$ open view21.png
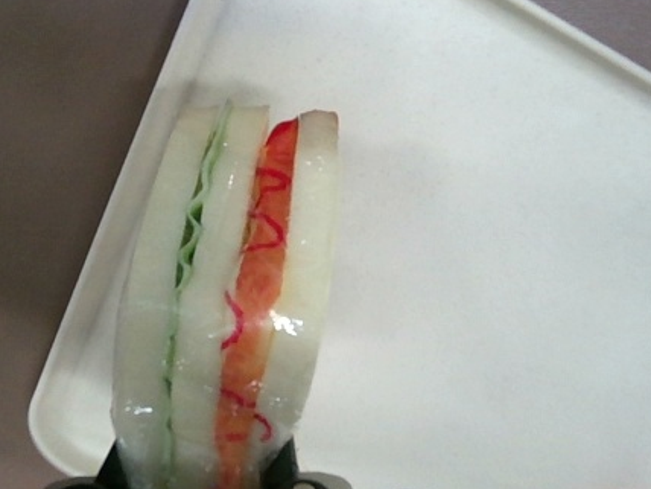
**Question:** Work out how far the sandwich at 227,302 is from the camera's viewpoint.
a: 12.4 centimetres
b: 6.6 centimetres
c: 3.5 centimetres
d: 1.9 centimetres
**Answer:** a

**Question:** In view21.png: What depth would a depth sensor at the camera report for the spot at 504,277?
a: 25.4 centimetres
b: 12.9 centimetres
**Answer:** a

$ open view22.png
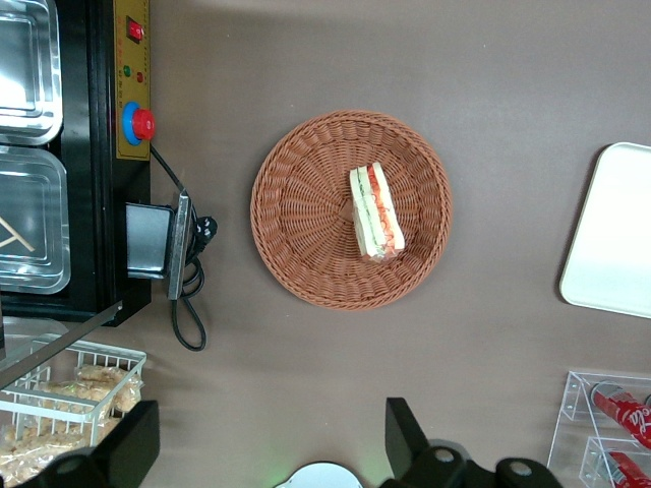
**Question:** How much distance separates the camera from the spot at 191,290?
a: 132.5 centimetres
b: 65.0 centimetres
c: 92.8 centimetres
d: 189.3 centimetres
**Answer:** b

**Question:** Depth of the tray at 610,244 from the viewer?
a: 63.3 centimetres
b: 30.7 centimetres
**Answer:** a

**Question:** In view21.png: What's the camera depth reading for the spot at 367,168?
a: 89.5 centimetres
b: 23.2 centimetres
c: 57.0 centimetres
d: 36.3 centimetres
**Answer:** b

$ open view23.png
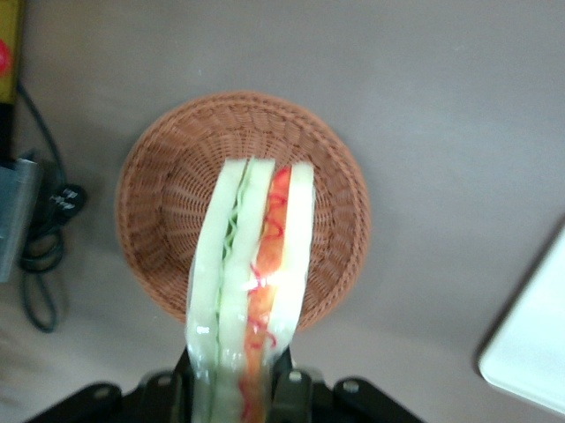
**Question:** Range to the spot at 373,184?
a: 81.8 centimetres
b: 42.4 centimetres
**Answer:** b

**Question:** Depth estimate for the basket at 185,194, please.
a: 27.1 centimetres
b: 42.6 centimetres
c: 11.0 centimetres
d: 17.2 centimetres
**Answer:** b

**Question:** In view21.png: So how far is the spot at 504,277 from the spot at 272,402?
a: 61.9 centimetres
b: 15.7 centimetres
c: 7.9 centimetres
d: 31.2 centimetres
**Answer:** b

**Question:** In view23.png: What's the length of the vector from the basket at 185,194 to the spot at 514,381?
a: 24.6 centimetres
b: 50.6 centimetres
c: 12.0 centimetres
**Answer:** b

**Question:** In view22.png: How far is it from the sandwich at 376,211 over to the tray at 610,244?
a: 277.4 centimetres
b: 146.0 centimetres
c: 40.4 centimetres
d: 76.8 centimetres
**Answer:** c

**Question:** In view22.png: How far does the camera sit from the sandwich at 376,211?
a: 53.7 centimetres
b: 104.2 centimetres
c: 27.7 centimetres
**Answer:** a

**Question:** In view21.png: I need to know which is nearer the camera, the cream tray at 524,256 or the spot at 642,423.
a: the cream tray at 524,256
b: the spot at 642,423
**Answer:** a

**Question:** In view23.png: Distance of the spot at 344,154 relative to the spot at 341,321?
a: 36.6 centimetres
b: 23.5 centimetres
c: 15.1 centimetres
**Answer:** b

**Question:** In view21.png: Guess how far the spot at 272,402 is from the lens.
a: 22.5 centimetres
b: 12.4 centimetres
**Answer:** b

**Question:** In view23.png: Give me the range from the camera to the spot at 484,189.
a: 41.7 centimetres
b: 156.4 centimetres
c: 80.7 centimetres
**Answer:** a

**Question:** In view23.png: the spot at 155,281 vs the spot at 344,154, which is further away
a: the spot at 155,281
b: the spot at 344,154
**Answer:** a

